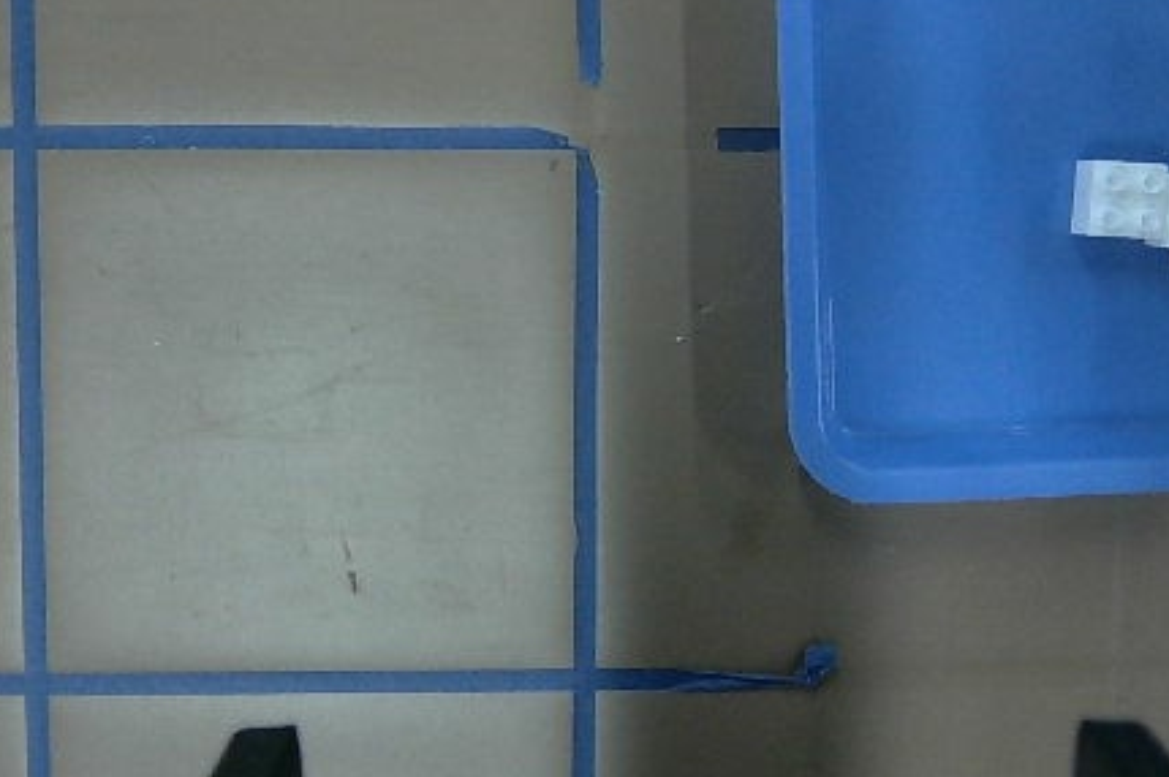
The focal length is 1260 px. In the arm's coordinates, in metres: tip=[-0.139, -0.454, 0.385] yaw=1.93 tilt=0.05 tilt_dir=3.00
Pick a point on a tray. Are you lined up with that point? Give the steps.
Tray: pixel (999, 20)
Going straight down, the gripper lands at: (604, 362)
Gap right in the picture ~ 0.172 m
Gap up in the picture ~ 0.147 m
Picture right, in the arm's axes = (cos(yaw), sin(yaw)) = (cos(1.93), sin(1.93)) = (-0.352, 0.936)
Picture up, in the arm's axes = (-sin(yaw), cos(yaw)) = (-0.936, -0.352)
Move = gap right * picture right + gap up * picture up = 0.172 * (-0.352, 0.936) + 0.147 * (-0.936, -0.352) = (-0.198, 0.109) m
New position = tip + move = (-0.139, -0.454) + (-0.198, 0.109) = (-0.337, -0.345) m
Distance to move = sqrt((-0.198)**2 + 0.109**2) = 0.226 m
Lined up (within 0.02 m)? 0.226 >= 0.02, so no
